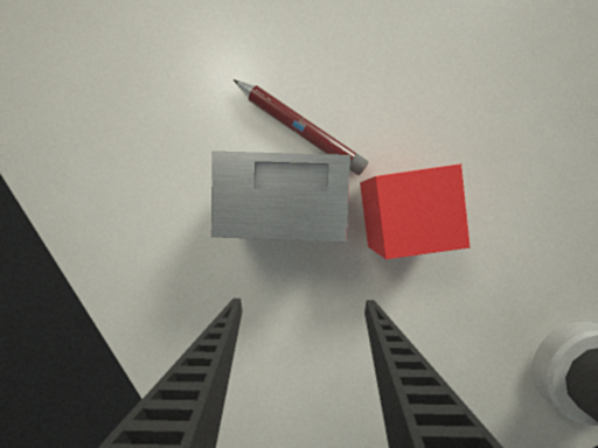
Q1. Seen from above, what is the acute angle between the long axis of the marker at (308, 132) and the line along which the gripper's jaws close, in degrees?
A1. 34 degrees.

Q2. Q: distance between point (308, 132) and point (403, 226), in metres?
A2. 0.114 m.

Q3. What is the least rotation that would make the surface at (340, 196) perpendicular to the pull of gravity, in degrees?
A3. 0 degrees.

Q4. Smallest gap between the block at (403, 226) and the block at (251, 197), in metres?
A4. 0.021 m.

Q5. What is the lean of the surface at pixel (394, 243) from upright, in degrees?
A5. 90 degrees.

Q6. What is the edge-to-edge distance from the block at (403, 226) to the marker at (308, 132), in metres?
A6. 0.006 m.

